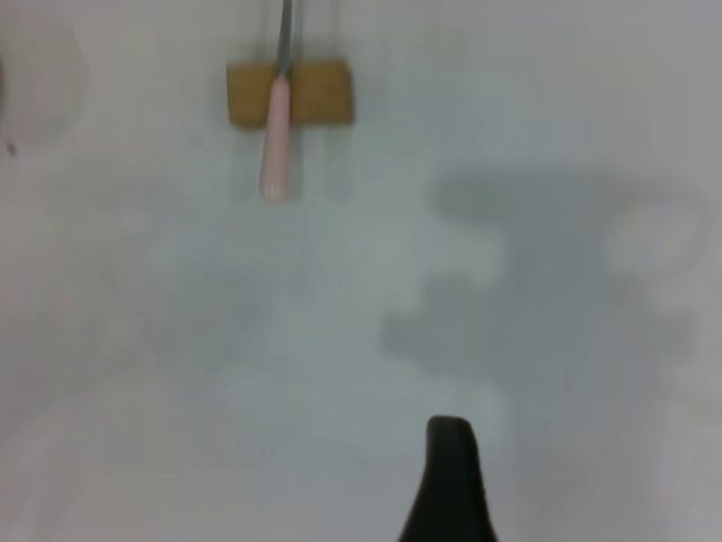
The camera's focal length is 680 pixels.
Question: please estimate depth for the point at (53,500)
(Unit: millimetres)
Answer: 393 mm

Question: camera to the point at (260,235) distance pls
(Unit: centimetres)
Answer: 37.8 cm

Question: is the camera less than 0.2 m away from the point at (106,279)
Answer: no

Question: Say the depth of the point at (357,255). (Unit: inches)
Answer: 14.8 in

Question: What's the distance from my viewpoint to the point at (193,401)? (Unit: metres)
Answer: 0.384 m

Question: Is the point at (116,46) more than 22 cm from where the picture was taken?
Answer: yes

